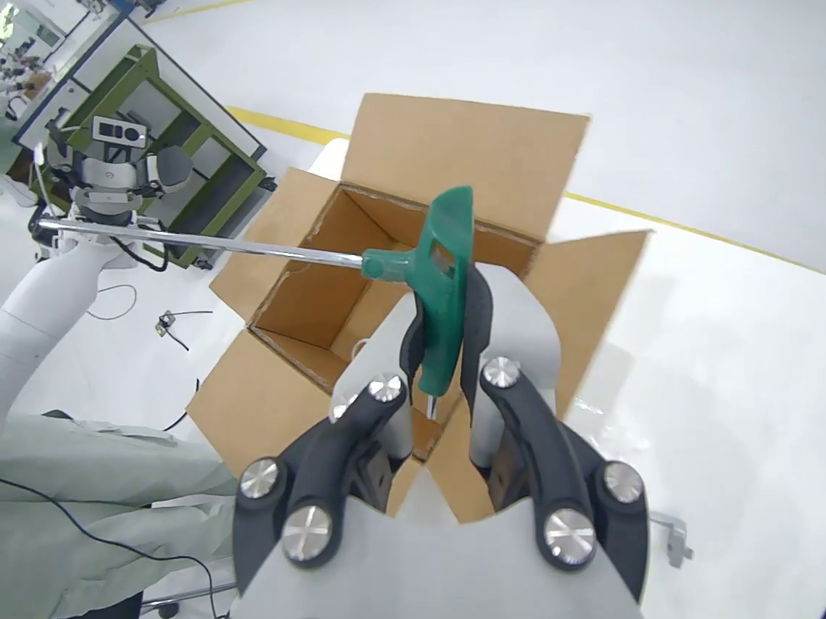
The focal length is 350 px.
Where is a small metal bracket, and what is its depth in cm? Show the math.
Pixel: (675, 538)
Opposite edges: (664, 513), (684, 559)
Size in pixels = √((684 - 664)² + (559 - 513)²) = 50 px
Actual size ≈ 4.4 cm
Distance from the camera = focal length · actual size / size in pixels = 350 · 4.4 / 50 = 30.8 cm
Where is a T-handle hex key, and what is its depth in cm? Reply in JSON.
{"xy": [443, 274], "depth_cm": 12.2}
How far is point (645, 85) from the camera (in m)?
1.257
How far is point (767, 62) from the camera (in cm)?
111.5
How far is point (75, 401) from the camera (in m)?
1.686
